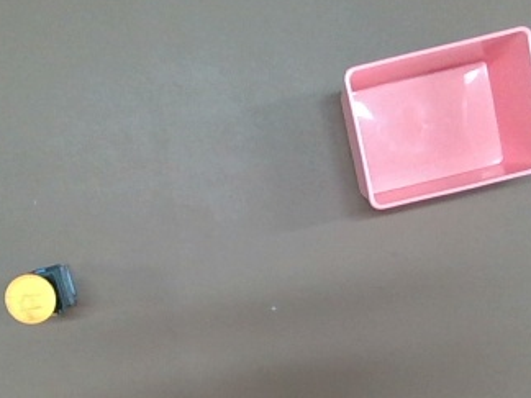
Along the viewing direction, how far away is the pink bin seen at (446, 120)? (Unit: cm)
54.6 cm

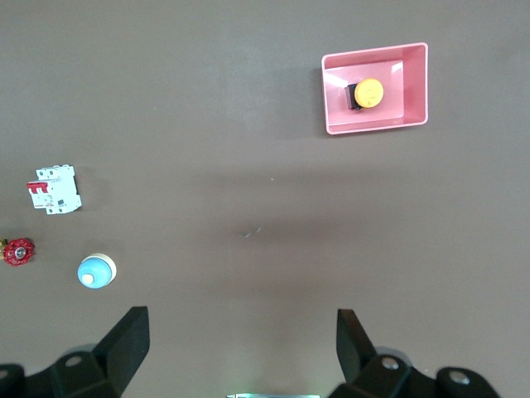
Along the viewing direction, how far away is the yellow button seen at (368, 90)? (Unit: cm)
43.6 cm

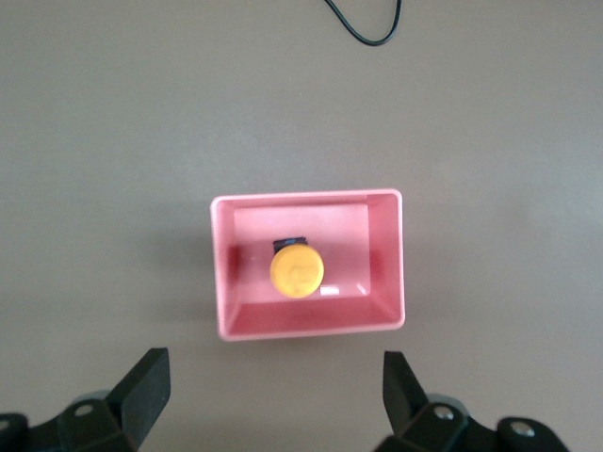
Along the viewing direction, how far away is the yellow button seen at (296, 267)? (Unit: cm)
26.3 cm

